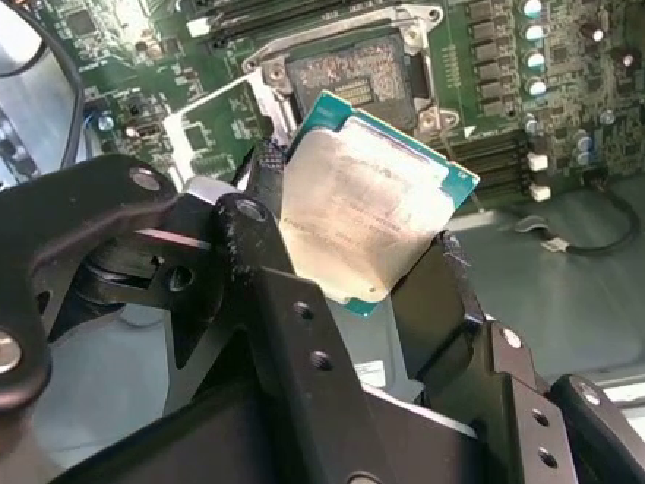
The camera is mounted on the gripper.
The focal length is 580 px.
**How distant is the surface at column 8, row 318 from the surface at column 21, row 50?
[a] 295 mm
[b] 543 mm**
a

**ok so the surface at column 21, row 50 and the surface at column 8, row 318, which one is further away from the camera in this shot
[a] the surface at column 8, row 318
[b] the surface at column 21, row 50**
b

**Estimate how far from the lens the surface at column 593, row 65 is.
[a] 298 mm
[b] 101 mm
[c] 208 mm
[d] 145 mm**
a

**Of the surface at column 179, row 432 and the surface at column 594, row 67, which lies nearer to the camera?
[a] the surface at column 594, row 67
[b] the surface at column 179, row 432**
b

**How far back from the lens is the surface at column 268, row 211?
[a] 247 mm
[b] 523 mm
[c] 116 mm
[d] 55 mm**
c

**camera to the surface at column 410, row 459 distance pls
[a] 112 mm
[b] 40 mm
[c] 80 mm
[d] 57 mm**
c

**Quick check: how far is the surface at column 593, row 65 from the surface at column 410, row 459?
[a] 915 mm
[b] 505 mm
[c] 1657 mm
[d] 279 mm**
d

